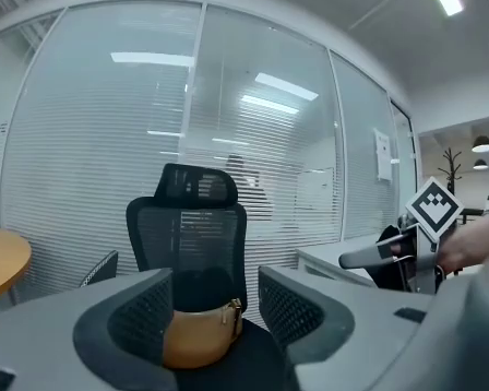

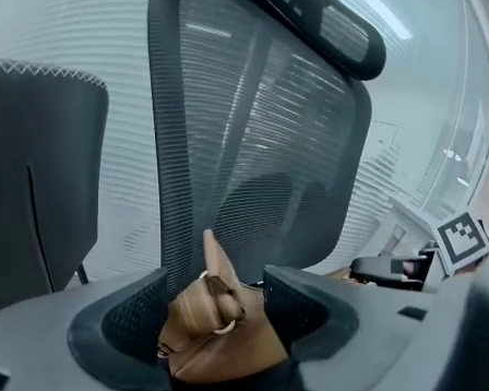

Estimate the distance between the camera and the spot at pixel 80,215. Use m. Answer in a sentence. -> Looking through the camera, the spot at pixel 80,215 is about 0.187 m away.
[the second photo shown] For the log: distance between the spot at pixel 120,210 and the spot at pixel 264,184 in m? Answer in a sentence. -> A straight line from the spot at pixel 120,210 to the spot at pixel 264,184 would be 0.286 m long.
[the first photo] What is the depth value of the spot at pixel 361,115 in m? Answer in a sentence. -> The spot at pixel 361,115 has a depth from the camera of 1.298 m.
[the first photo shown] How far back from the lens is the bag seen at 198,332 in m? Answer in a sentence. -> The bag seen at 198,332 appears at a camera distance of 0.427 m.
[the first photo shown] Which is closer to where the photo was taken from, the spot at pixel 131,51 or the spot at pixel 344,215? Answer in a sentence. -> Comparing the spot at pixel 131,51 with the spot at pixel 344,215, the nearer to the camera is the spot at pixel 131,51.
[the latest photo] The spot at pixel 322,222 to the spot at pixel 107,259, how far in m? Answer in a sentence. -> The segment joining the spot at pixel 322,222 and the spot at pixel 107,259 has a length of 0.526 m.
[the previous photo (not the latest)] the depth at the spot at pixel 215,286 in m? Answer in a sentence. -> The camera depth at the spot at pixel 215,286 is 0.623 m.
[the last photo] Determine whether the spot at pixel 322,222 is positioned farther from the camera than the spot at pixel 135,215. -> yep
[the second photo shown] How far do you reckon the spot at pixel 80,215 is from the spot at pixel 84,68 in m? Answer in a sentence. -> A straight line from the spot at pixel 80,215 to the spot at pixel 84,68 would be 0.241 m long.
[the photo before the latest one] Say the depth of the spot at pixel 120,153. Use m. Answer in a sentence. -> Looking through the camera, the spot at pixel 120,153 is about 0.614 m away.
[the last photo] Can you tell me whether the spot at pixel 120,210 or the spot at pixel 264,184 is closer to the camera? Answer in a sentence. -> Comparing how far the spot at pixel 120,210 and the spot at pixel 264,184 are from the camera, the nearer is the spot at pixel 264,184.
